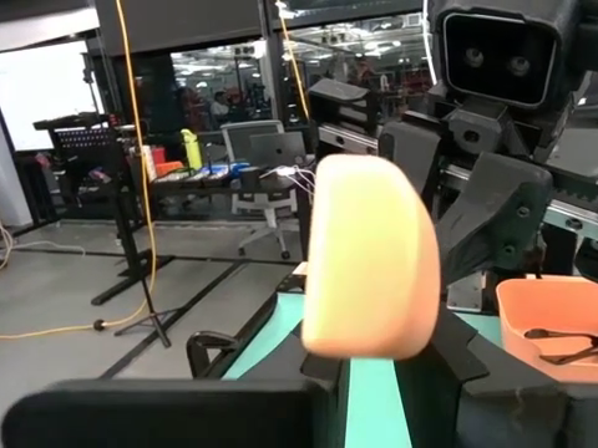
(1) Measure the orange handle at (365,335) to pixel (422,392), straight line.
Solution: 0.9 inches
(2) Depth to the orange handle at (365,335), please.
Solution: 2.4 inches
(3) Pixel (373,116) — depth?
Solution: 7.9 inches
